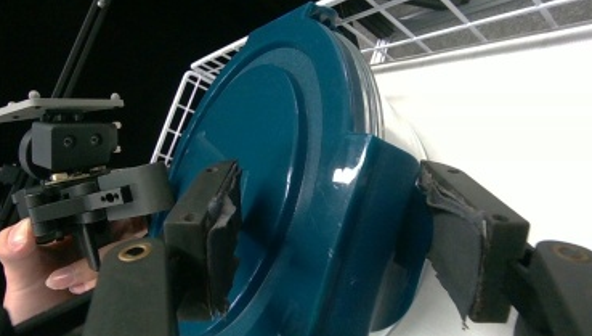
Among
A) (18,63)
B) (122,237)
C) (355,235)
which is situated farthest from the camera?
(18,63)

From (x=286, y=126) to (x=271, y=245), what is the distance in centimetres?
3.2

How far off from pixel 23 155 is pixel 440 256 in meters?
0.247

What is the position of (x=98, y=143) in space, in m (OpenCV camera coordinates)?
(-0.131, -0.016, 0.232)

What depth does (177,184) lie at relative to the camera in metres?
0.190

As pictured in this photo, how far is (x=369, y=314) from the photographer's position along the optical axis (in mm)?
67

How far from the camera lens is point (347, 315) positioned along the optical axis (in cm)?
6.5

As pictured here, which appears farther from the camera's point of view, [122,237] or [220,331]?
[122,237]

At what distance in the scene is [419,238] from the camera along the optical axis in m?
0.082

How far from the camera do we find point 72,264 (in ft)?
0.718

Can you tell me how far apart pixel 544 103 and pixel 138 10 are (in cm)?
116.0

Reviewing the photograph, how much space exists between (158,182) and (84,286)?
115 millimetres

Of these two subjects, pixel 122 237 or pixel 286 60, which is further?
pixel 122 237

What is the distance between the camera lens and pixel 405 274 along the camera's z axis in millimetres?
80

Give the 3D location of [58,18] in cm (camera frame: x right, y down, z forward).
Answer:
(-63.4, -39.9, 92.9)

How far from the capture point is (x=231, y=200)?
3.29 inches

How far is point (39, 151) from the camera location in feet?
0.697

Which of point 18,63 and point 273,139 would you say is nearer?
point 273,139

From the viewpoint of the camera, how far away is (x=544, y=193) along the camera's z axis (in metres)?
0.106

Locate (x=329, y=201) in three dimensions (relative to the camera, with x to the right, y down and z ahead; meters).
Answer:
(0.007, 0.007, 0.070)

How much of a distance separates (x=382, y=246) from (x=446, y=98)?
0.331 feet

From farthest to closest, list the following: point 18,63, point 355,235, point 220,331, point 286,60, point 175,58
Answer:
point 175,58, point 18,63, point 286,60, point 220,331, point 355,235
